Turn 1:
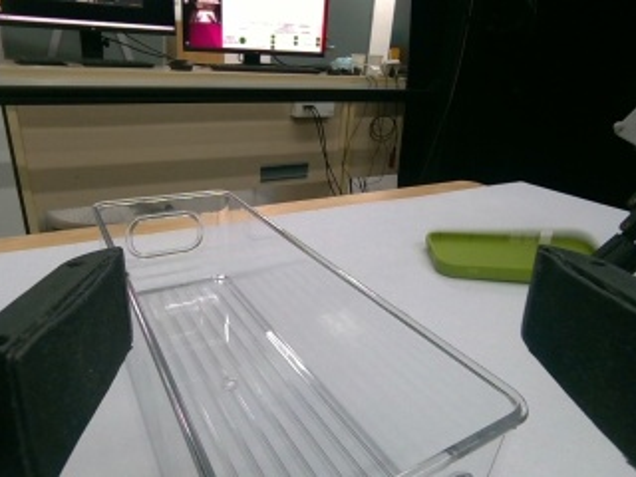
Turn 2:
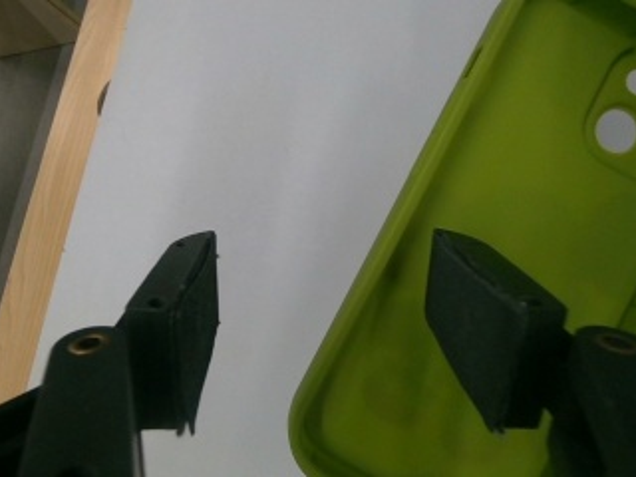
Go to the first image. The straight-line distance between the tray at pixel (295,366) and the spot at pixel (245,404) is 4.2 cm.
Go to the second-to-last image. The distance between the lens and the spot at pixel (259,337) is 28.1 cm.
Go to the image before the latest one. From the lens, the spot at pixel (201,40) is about 171.0 cm away.
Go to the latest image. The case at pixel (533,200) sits 12.7 cm from the camera.
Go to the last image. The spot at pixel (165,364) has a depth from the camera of 7.3 cm.
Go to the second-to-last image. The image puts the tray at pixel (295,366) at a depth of 25.7 cm.
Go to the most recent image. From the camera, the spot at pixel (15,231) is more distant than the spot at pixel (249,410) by 108.9 cm.
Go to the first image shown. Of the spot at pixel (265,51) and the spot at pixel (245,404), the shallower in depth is the spot at pixel (245,404).
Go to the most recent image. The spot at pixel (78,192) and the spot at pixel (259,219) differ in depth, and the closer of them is the spot at pixel (259,219).
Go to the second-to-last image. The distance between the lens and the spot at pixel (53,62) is 131.4 cm.
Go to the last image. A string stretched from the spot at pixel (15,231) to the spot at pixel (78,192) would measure 124.0 cm.
